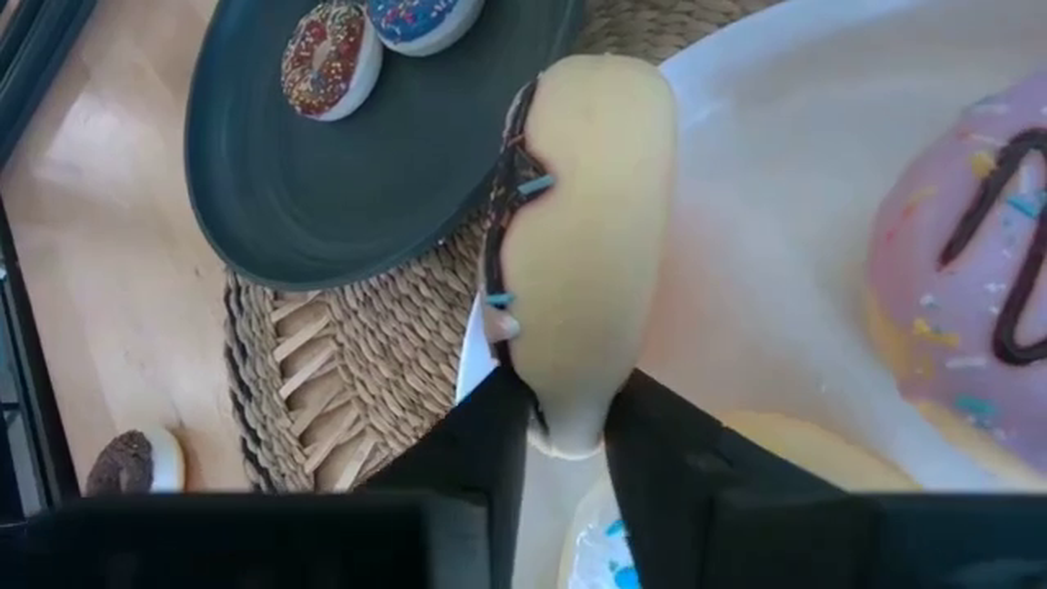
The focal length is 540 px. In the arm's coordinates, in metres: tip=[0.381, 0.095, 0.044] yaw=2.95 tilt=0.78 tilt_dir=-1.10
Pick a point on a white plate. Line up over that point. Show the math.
White plate: at (786, 246)
Going straight down, the gripper lands at: (646, 392)
Error right in the picture ≈ 0.039 m
Error up in the picture ≈ 0.036 m
Picture right, in the arm's axes = (cos(yaw), sin(yaw)) = (cos(2.95), sin(2.95)) = (-0.982, 0.190)
Picture up, in the arm's axes = (-sin(yaw), cos(yaw)) = (-0.190, -0.982)
Move = error right × picture right + error up × picture up = 0.039 × (-0.982, 0.190) + 0.036 × (-0.190, -0.982) = (-0.045, -0.028) m
Goal = tip + move = (0.381, 0.095) + (-0.045, -0.028) = (0.336, 0.067) m
Length of the move = √((-0.045)² + (-0.028)²) = 0.053 m
Lined up to begin with (within 0.02 m)? 0.053 ≥ 0.02, so no
